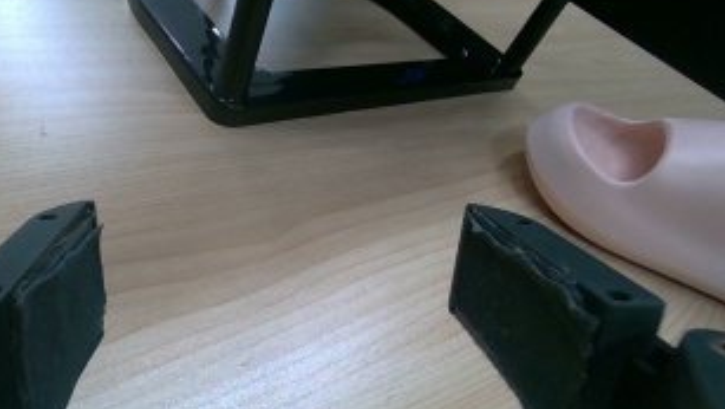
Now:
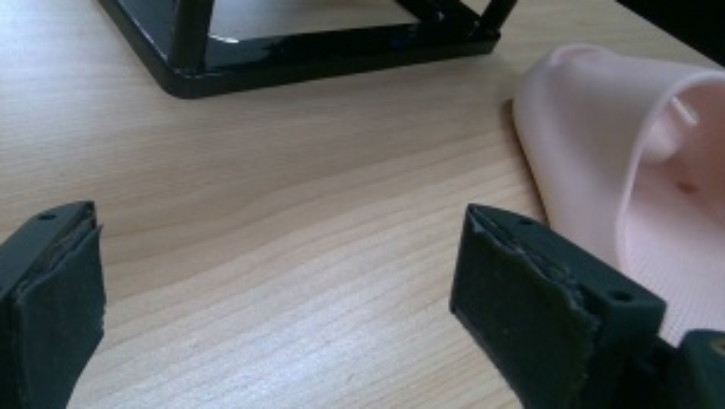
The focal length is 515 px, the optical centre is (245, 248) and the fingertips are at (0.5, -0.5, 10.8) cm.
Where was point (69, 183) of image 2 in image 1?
[125, 204]
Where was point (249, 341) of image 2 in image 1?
[295, 360]
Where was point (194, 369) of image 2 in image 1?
[246, 385]
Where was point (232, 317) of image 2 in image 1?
[279, 337]
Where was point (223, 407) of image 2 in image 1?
out of view
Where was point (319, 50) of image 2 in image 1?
[353, 83]
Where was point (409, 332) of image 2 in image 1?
[443, 357]
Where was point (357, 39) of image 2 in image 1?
[388, 73]
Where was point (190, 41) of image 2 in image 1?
[236, 70]
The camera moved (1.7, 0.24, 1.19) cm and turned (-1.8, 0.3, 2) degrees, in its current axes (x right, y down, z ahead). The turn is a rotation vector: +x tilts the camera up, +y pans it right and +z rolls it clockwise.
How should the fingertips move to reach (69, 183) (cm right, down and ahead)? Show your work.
In image 1: (125, 204)
Lens distortion: small
Corrected for the turn = (125, 204) rotated by (1.8, -0.3, -2) degrees = (120, 192)
Disparity in x = 120 - 69 = 51 px
Pixels from centre = 120 - 245 = -125 px
Depth = (focal length * move right - pixels from centre * move ahead) / disparity = (515 * 1.7 - (-125) * 1.19) / 51 = (875.5 - (-148.75)) / 51 = 1024.25 / 51 = 20.1 cm
Right of the camera = (x - centre x) * depth / focal length = (69 - 245) * 20.1 / 515 = -6.9 cm
Down from the camera = (y - centre y) * depth / focal length = (183 - 248) * 20.1 / 515 = -2.5 cm
From the fingertips = (right, down, depth) - fingertips = (-6.9, -2.5, 20.1) - (0.5, -0.5, 10.8) = (-7.4, -2.0, 9.3) cm
Between the fingers? no
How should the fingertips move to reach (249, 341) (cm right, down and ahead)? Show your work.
In image 1: (295, 360)
Lens distortion: small
Corrected for the turn = (295, 360) rotated by (1.8, -0.3, -2) degrees = (296, 341)
Disparity in x = 296 - 249 = 47 px
Pixels from centre = 296 - 245 = 51 px
Depth = (focal length * move right - pixels from centre * move ahead) / disparity = (515 * 1.7 - 51 * 1.19) / 47 = (875.5 - 60.69) / 47 = 814.81 / 47 = 17.3 cm
Right of the camera = (x - centre x) * depth / focal length = (249 - 245) * 17.3 / 515 = 0.1 cm
Down from the camera = (y - centre y) * depth / focal length = (341 - 248) * 17.3 / 515 = 3.1 cm
From the fingertips = (right, down, depth) - fingertips = (0.1, 3.1, 17.3) - (0.5, -0.5, 10.8) = (-0.4, 3.6, 6.5) cm
Between the fingers? no
